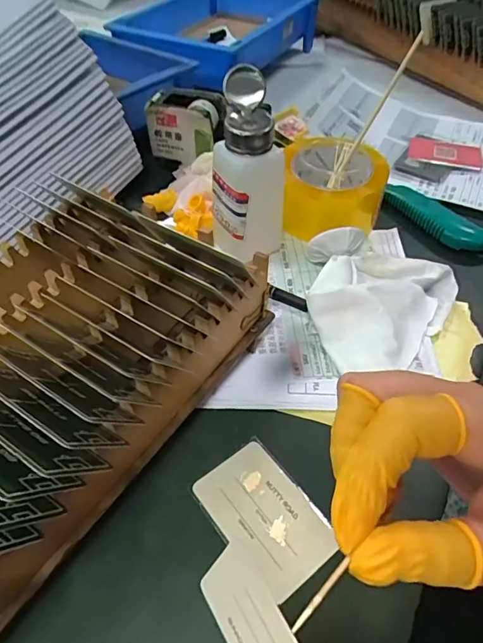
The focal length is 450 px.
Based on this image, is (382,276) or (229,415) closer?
(229,415)

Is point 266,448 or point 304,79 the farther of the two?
point 304,79

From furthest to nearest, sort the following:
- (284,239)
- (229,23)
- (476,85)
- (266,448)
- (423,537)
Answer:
(229,23) → (476,85) → (284,239) → (266,448) → (423,537)

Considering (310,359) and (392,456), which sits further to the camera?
(310,359)

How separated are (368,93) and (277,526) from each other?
0.564 meters

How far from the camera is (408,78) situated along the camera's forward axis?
660 mm

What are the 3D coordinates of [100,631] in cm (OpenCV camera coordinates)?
(-7.5, 16.5, 24.0)

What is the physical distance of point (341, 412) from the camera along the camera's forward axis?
0.566 ft

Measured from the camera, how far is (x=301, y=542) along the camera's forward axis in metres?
0.269

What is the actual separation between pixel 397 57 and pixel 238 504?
684mm

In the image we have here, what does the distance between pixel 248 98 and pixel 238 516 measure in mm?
305

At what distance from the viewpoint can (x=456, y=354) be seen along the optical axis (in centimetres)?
36.5

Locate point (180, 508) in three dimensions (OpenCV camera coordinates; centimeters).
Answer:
(-3.8, 11.6, 28.0)

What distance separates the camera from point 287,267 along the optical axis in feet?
1.405

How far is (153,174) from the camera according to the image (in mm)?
531

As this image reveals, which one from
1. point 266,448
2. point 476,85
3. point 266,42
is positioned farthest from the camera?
point 266,42

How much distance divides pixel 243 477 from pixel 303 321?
0.144 metres

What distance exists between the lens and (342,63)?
0.691 meters

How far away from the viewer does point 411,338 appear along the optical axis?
1.199ft

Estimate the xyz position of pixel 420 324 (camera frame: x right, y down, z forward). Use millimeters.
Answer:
(149, 2, 376)

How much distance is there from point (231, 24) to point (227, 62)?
0.276 meters

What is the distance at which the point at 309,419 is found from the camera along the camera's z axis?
326mm

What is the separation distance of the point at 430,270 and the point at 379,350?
0.111 metres
